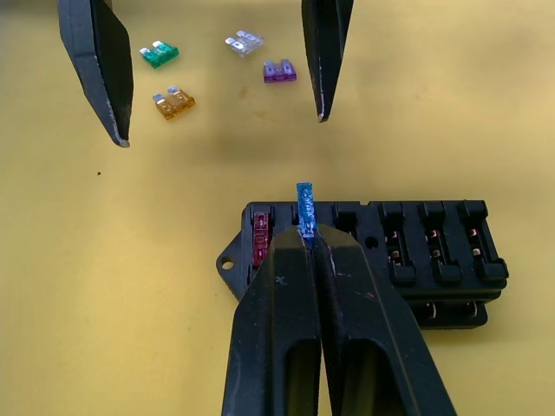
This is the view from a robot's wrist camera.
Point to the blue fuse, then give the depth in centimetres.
(303,208), 10.8 centimetres
